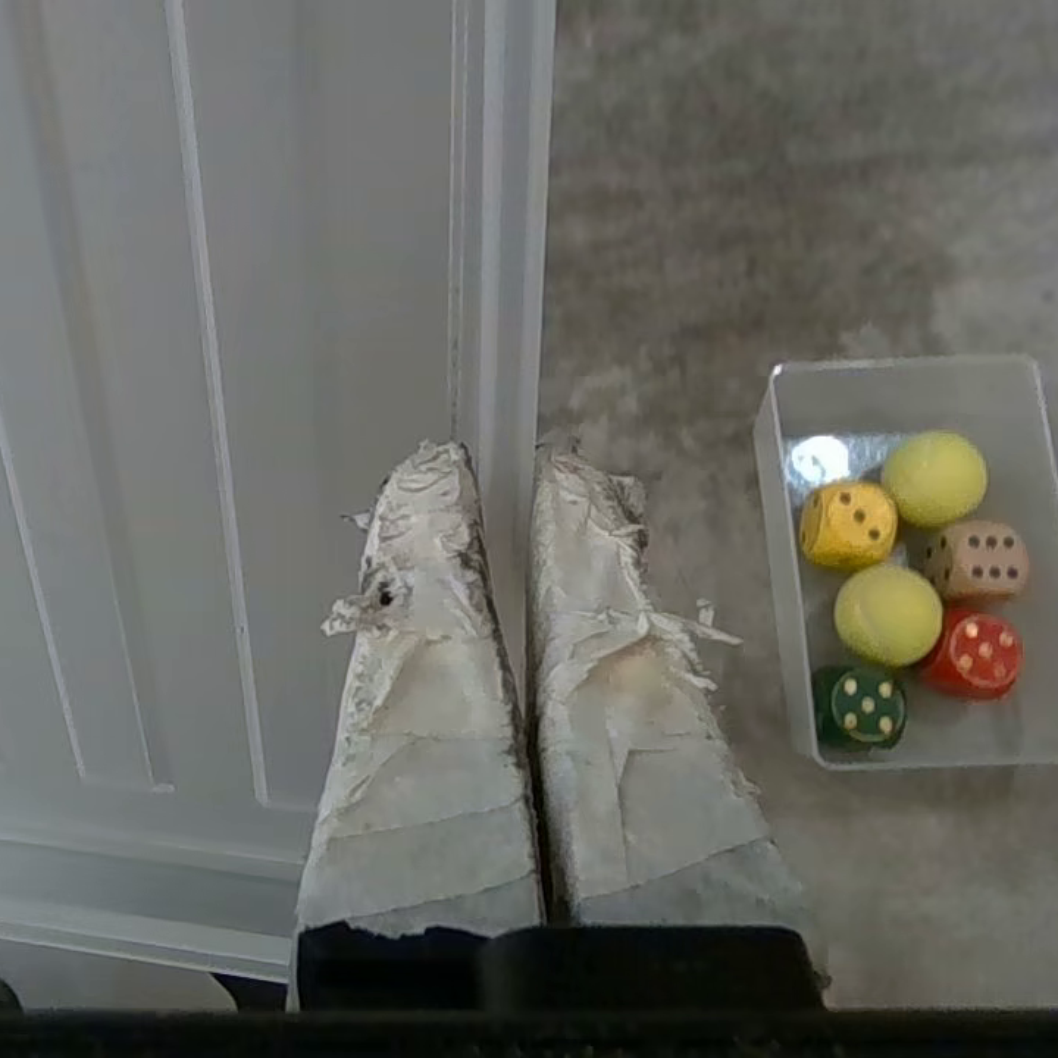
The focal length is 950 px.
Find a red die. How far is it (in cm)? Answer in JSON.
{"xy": [973, 653], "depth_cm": 60.7}
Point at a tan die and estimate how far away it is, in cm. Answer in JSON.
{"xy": [977, 557], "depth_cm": 61.9}
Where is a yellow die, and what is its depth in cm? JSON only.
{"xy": [847, 526], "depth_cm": 62.9}
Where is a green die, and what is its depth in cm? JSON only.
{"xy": [858, 707], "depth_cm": 60.1}
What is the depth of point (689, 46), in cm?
79.5
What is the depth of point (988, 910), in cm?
61.8
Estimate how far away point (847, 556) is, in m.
0.63
